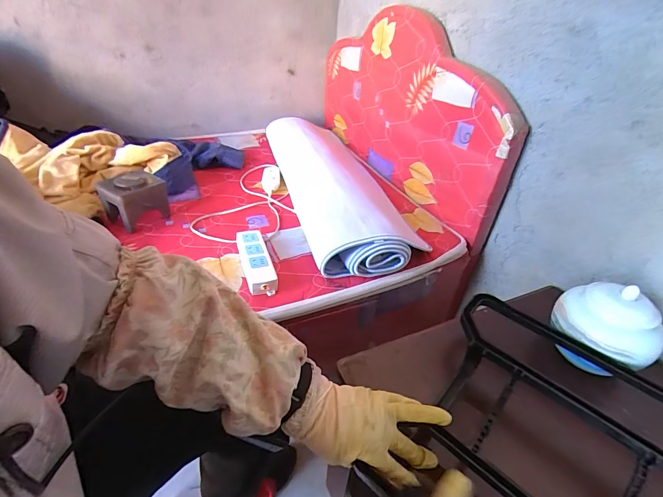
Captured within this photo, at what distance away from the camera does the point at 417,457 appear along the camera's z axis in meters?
0.39

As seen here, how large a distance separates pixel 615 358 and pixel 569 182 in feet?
1.05

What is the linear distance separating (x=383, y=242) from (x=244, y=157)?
65.8 cm

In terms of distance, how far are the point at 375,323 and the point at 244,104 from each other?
2.908 feet

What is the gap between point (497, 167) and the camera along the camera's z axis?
2.322 ft

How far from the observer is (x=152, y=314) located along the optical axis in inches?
10.94

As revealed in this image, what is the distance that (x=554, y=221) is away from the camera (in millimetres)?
662

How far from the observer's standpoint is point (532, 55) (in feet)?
2.07

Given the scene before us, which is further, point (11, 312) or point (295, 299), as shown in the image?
point (295, 299)

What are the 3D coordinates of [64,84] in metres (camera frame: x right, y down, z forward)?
(-0.772, -0.474, 0.991)

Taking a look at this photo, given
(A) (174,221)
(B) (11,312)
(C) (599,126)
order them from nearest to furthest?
(B) (11,312) < (C) (599,126) < (A) (174,221)

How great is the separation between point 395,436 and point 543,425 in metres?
0.23

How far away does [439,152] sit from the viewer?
0.84 metres

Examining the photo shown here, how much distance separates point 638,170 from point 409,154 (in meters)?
0.53

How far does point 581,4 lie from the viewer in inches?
21.83

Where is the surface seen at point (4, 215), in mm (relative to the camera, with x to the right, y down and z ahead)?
(-203, -20, 213)

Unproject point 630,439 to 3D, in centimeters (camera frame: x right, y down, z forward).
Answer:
(32.9, 21.1, 37.8)

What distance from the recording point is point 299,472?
2.565 ft

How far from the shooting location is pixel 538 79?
0.63 m

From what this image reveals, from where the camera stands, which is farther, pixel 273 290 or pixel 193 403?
pixel 273 290

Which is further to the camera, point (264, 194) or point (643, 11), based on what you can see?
point (264, 194)

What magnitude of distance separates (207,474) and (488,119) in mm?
821

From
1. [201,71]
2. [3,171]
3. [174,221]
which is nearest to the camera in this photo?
[3,171]
